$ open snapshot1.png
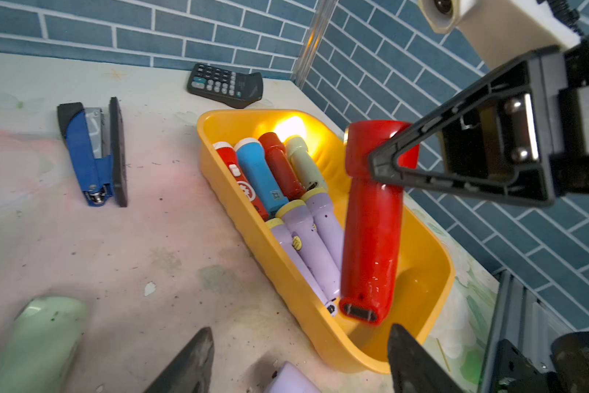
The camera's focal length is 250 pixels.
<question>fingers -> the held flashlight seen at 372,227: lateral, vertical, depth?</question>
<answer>43 millimetres right, 1 millimetre up, 60 millimetres forward</answer>
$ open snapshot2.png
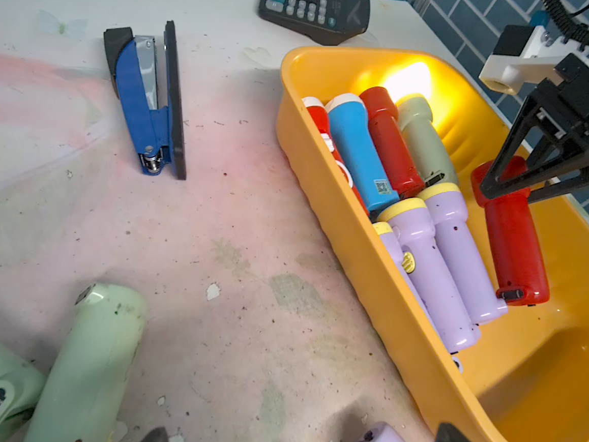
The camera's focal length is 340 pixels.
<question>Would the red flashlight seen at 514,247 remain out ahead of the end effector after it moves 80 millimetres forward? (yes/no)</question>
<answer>yes</answer>
